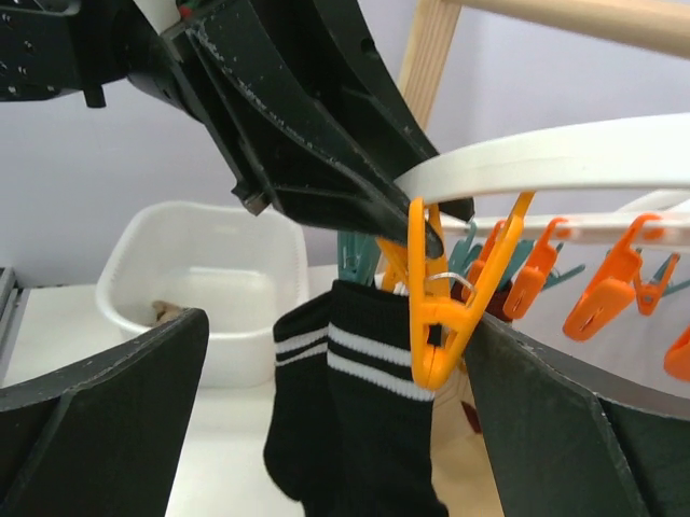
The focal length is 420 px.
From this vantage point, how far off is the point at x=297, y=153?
7.1 inches

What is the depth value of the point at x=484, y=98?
26.4 inches

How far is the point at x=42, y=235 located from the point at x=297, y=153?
31.2 inches

